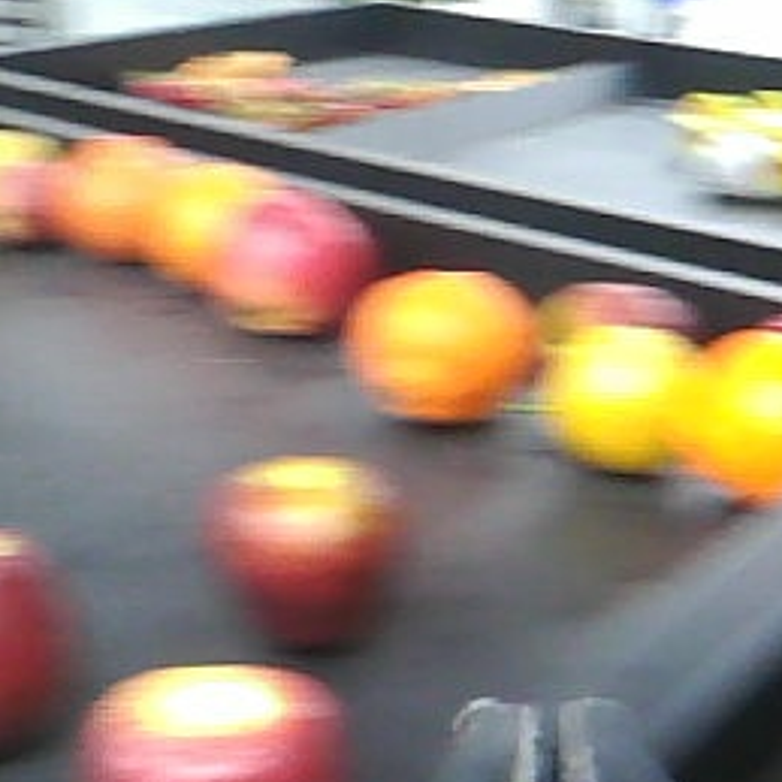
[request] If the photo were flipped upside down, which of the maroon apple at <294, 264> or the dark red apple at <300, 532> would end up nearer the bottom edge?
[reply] the maroon apple
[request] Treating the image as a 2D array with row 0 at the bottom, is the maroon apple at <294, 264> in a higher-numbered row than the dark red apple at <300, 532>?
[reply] yes
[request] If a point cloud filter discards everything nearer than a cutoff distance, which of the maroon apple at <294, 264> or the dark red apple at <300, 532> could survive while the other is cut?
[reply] the maroon apple
